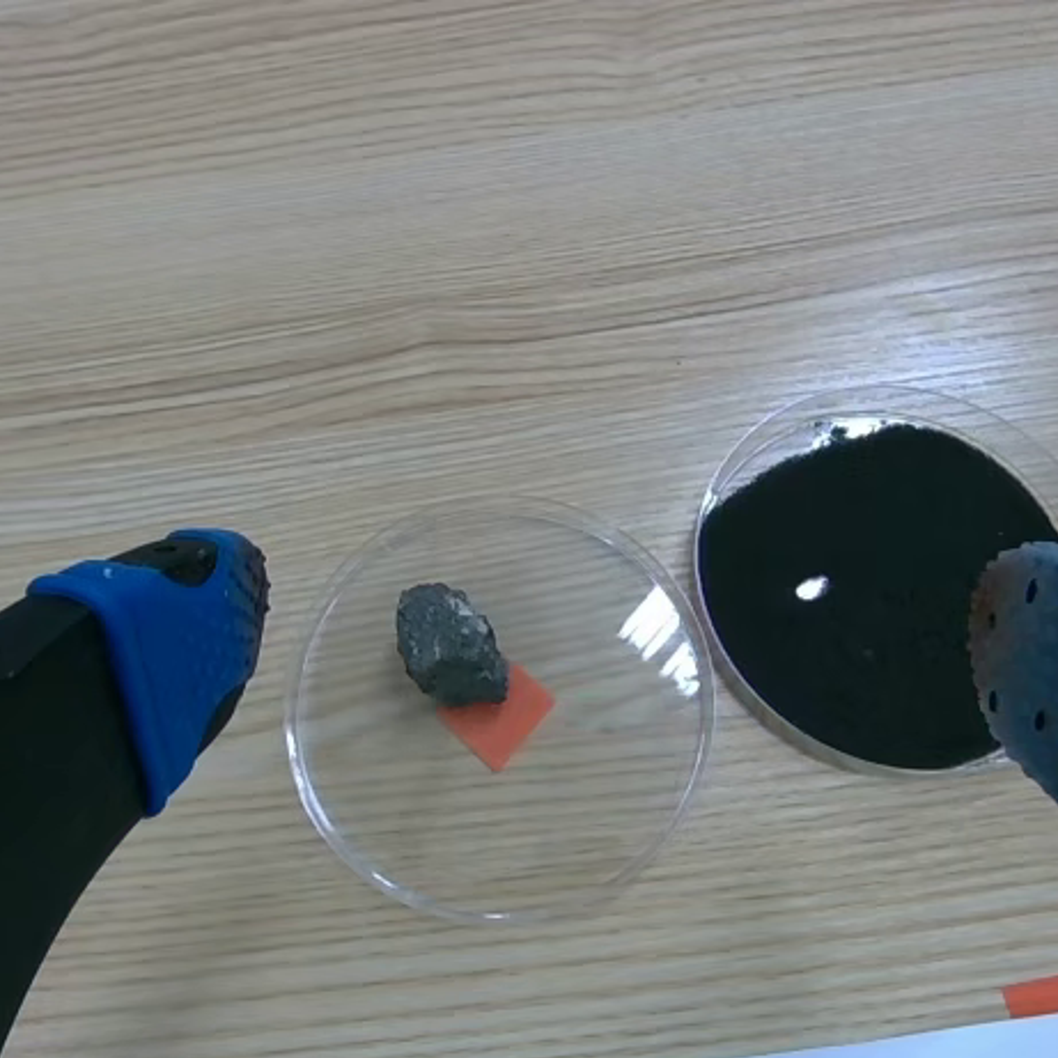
The z-distance from the camera to the grey stone is 7.4 inches.
The span of the grey stone from edge to edge is 0.8 inches.
